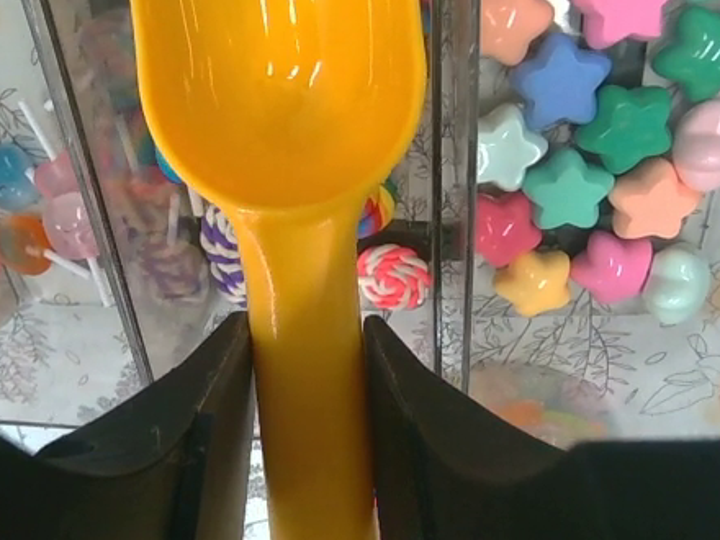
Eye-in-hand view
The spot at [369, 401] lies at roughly 12.3 centimeters from the camera.
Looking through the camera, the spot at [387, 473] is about 9.5 centimeters away.
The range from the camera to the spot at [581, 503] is 3.6 centimeters.
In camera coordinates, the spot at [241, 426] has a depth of 11.7 centimeters.
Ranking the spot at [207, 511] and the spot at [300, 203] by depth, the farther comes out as the spot at [300, 203].
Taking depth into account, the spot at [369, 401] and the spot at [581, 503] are 8.8 centimeters apart.
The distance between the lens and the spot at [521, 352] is 23.1 centimeters.
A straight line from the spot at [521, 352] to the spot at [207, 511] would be 16.8 centimeters long.
